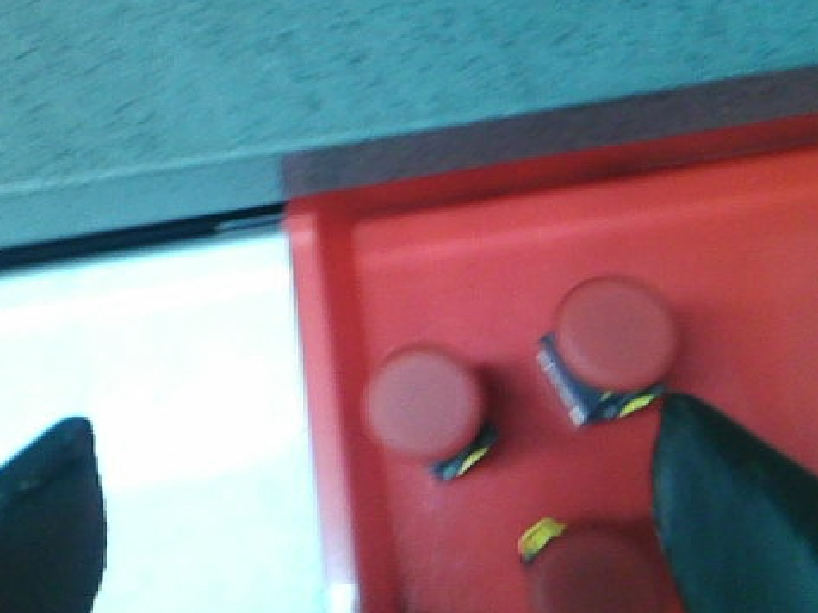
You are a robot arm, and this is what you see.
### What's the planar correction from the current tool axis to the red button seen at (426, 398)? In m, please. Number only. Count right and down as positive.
[0.014, 0.068]

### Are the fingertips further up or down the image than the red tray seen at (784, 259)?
Down

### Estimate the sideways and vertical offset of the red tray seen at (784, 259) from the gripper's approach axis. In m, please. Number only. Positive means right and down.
[0.160, 0.055]

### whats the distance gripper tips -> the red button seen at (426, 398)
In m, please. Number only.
0.149

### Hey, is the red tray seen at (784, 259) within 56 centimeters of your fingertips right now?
Yes

